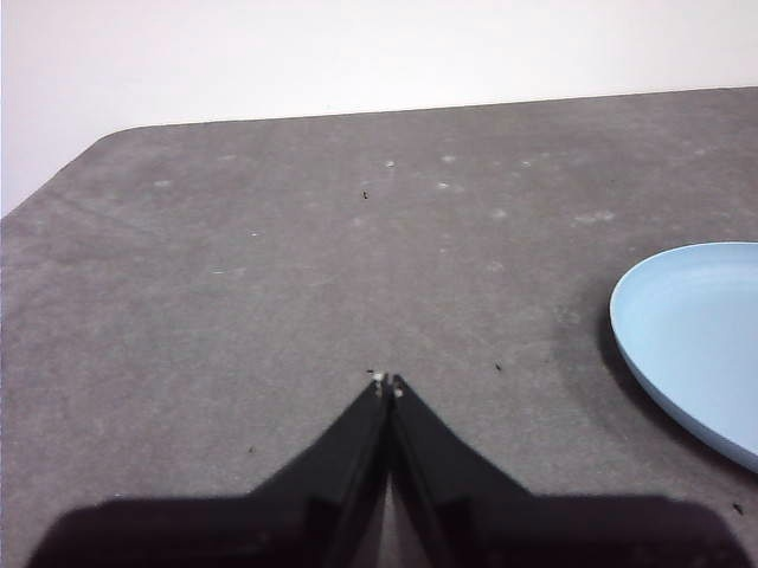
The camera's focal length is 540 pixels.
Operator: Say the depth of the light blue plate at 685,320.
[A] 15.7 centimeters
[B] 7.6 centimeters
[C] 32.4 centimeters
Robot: [C] 32.4 centimeters
